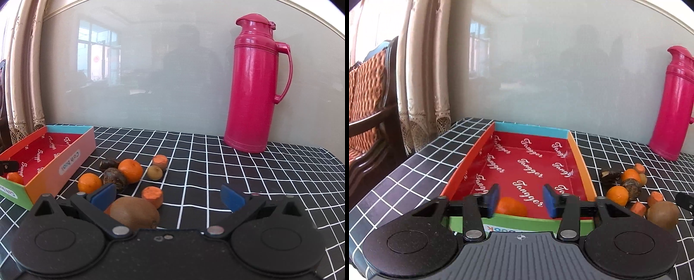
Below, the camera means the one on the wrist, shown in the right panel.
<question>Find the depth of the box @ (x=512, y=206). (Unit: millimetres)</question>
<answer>Its depth is about 171 millimetres.</answer>
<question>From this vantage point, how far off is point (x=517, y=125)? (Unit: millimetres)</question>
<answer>Looks like 348 millimetres.</answer>
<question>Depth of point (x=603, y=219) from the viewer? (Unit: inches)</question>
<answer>The depth is 3 inches.</answer>
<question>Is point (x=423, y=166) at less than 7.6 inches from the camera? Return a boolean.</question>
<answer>false</answer>
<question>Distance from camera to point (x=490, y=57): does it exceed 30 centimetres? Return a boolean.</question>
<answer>true</answer>
